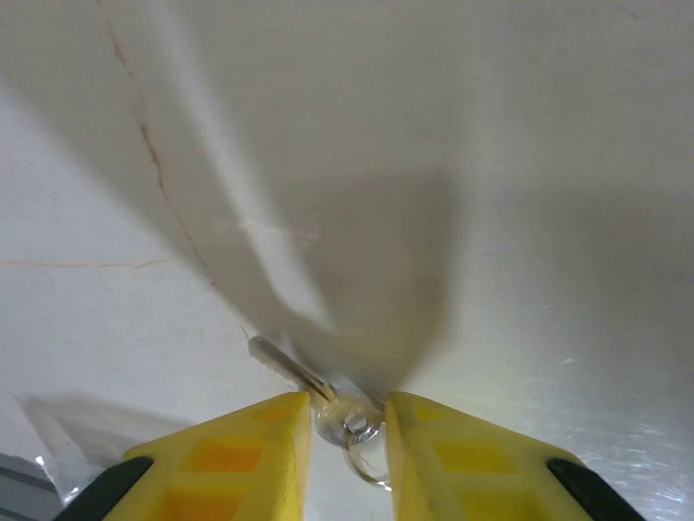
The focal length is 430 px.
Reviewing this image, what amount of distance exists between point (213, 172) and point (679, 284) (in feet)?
0.275

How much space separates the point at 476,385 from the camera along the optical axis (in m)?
0.087

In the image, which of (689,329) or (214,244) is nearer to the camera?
(689,329)

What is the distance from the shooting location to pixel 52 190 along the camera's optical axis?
0.320 ft

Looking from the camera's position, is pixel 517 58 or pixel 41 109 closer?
pixel 517 58

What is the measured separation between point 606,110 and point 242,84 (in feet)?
0.191

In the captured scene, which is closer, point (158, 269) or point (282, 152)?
point (282, 152)

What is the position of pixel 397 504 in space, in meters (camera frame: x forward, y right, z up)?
(0.082, 0.010, -0.047)

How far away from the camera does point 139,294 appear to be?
104mm

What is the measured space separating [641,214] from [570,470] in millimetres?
40

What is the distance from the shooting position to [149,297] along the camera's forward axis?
10.3 centimetres

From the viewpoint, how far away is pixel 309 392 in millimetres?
97

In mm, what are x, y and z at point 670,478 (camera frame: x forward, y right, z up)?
(83, 64, -43)

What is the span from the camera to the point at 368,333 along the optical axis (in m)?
0.089

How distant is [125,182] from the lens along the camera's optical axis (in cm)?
9.1

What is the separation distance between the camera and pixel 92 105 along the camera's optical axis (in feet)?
0.279

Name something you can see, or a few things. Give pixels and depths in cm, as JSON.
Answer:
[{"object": "thin silver key", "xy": [285, 366], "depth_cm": 9.7}]
